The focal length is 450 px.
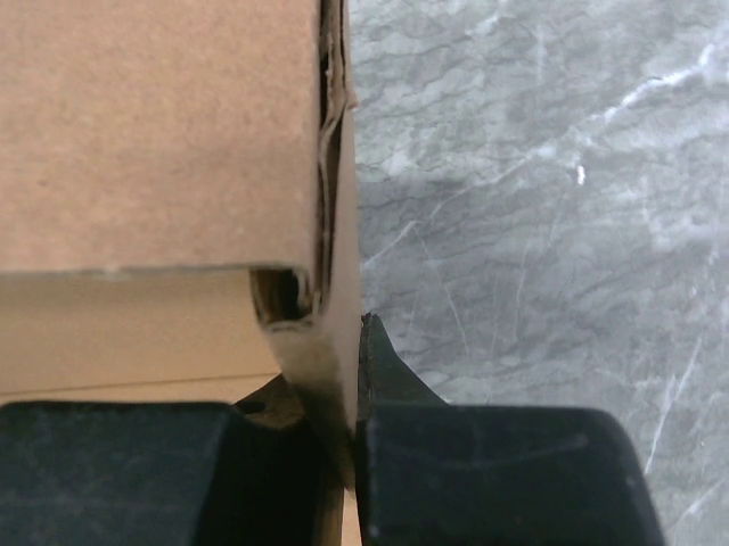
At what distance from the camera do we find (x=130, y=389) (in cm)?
20.4

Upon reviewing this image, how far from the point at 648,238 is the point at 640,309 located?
0.114 ft

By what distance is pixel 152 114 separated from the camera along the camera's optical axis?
0.164 ft

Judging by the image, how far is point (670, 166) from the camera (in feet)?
0.700

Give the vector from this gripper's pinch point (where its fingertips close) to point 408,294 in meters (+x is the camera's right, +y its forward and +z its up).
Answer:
(0.022, 0.065, 0.007)

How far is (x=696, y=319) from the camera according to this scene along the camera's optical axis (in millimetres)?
215

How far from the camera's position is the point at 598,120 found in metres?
0.213

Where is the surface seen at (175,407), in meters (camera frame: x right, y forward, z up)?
(-0.015, 0.034, -0.011)

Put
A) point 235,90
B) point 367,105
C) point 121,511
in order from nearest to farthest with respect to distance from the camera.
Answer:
point 121,511, point 235,90, point 367,105

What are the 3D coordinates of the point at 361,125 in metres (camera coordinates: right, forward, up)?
(-0.005, 0.212, 0.069)

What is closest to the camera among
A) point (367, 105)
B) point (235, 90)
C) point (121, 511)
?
point (121, 511)

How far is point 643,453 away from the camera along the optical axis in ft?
0.710

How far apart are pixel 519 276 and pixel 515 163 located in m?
0.054

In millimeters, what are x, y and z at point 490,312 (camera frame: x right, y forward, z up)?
(56, 214, -20)

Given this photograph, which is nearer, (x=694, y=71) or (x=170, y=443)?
(x=170, y=443)

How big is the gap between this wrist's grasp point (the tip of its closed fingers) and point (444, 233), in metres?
0.084

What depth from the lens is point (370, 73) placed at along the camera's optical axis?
0.212m

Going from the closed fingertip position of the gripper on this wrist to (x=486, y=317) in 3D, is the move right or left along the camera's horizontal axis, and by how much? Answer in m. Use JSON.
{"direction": "right", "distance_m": 0.060}

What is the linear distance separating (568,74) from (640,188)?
65mm

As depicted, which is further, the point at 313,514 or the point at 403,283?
the point at 403,283

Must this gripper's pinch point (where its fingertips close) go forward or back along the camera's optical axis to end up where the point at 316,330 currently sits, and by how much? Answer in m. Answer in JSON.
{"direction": "back", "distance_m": 0.096}

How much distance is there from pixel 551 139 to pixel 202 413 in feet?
0.712

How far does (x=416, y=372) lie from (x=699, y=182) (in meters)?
0.165

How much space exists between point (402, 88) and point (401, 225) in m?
0.065

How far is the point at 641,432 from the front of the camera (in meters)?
0.216

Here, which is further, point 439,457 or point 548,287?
point 548,287

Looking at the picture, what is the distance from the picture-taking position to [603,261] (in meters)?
0.214
